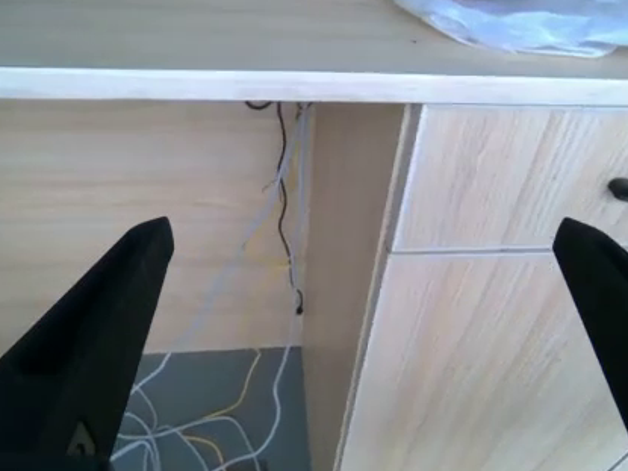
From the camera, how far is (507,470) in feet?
2.41

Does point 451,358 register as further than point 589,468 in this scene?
No

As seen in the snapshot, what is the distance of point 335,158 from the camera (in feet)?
2.00

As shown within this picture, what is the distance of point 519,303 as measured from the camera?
467 mm

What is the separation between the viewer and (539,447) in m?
0.69

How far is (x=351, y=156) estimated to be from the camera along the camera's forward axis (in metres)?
0.50

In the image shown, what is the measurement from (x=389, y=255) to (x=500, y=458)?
0.48m

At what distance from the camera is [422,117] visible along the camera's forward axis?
31.8cm

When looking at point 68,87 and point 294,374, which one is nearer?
point 68,87

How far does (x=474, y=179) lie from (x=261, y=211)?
60.3cm

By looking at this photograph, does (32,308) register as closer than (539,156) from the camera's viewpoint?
No

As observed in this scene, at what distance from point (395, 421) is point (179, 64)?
0.49 m

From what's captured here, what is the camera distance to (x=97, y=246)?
0.94 meters

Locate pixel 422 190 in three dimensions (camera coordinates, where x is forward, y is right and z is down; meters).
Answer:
(0.359, 0.080, -0.033)

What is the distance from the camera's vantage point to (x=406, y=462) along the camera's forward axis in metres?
0.68

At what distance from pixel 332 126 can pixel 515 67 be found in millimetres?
321

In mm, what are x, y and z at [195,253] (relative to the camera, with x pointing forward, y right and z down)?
(981, -233, 38)

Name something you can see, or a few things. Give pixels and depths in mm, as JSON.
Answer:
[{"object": "bag", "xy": [559, 8], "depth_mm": 316}]
